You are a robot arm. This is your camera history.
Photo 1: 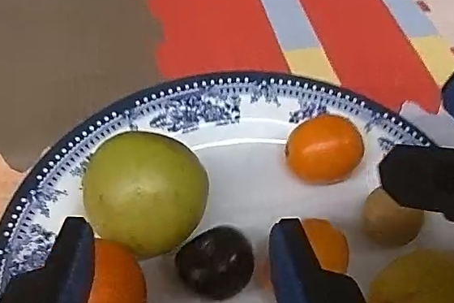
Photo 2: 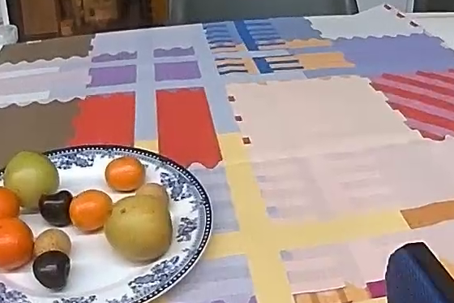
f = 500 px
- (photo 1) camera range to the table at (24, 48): 0.292 m.
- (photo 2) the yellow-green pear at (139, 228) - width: 0.047 m.
